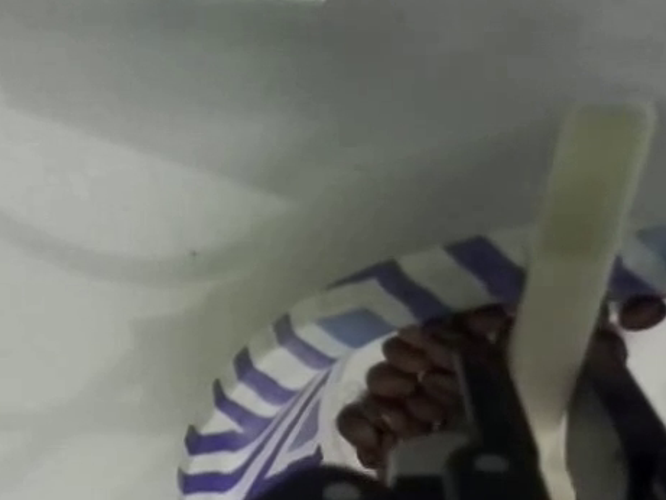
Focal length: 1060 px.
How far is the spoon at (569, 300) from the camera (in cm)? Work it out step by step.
Real size ≈ 1.2 cm
Opposite edges: (523, 290), (603, 308)
Apparent size = √((603 − 523)² + (308 − 290)²) = 82 px
Depth = focal length × real size ÷ apparent size = 1060 × 1.2 ÷ 82 = 15.5 cm
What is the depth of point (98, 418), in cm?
23.3
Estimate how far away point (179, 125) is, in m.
0.180
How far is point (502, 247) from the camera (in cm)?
15.6
